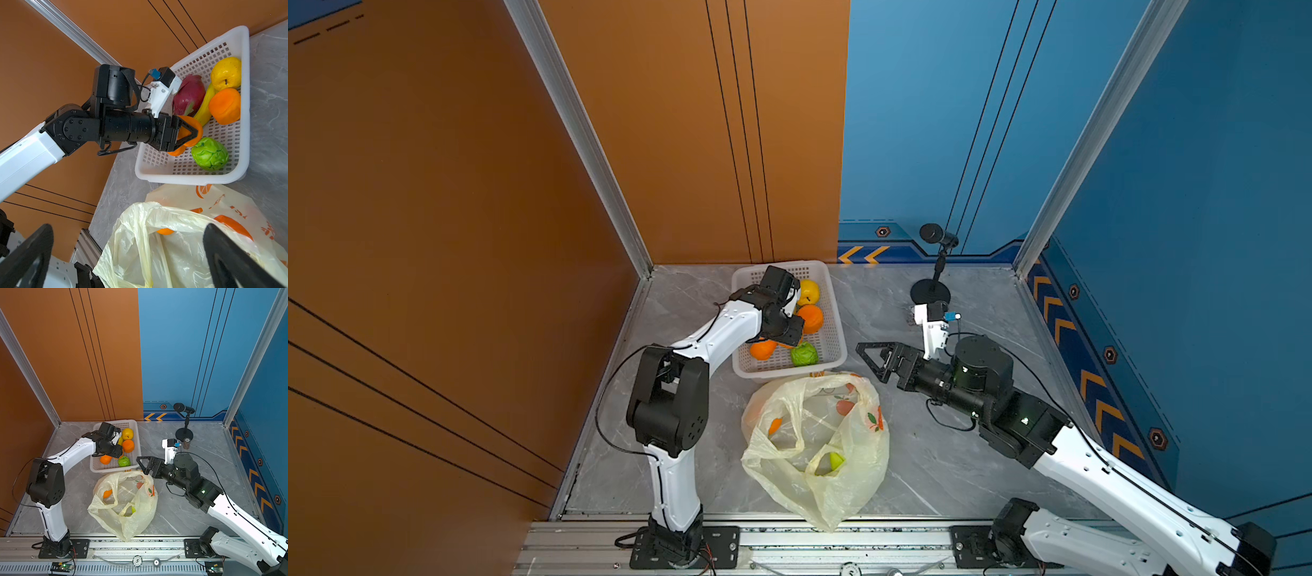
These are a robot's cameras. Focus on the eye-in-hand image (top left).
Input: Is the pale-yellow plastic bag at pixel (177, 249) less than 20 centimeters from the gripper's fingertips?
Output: no
